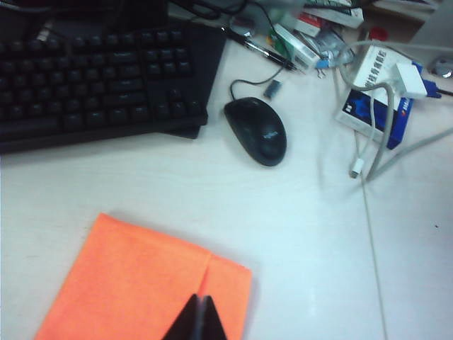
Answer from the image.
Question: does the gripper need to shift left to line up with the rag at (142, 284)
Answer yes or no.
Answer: Yes

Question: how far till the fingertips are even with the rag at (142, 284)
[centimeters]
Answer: 15.7

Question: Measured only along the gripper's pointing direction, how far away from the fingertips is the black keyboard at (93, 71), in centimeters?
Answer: 32.8

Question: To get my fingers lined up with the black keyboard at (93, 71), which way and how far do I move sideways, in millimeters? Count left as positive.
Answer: 160

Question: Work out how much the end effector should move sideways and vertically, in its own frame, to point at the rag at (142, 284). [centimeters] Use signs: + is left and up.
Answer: (8.0, -17.1)

